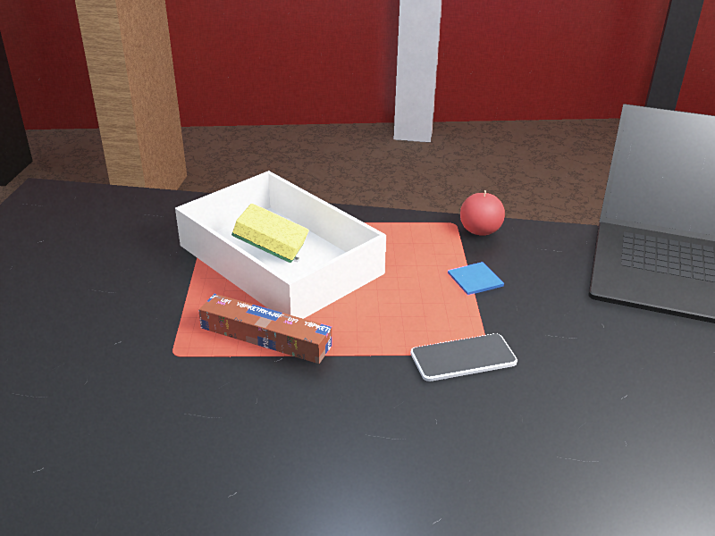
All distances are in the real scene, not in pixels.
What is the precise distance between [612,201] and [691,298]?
258 mm

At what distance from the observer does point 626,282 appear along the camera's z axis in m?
1.235

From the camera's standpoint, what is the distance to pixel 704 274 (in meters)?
1.257

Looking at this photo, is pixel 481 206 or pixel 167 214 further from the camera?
pixel 167 214

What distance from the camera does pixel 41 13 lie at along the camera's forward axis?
334.7 centimetres

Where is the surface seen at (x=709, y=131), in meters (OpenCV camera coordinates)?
(0.617, -0.239, 1.341)

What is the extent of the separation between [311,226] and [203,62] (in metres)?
2.419

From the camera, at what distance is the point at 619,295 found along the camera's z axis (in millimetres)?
1207

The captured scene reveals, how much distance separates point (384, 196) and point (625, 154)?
1.814 metres

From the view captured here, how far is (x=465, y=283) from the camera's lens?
1236mm

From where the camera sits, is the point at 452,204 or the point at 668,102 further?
the point at 668,102

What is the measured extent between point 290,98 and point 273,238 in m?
2.528

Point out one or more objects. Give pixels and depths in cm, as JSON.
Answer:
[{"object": "tile", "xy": [475, 278], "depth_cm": 124.9}, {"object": "phone", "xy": [463, 356], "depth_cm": 108.4}]

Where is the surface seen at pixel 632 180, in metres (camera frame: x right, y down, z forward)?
(0.495, -0.157, 1.376)

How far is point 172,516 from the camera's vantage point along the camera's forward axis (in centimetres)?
86.5

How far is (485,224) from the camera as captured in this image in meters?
1.329

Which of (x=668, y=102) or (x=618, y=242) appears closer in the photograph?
(x=618, y=242)

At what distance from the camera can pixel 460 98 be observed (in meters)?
3.726
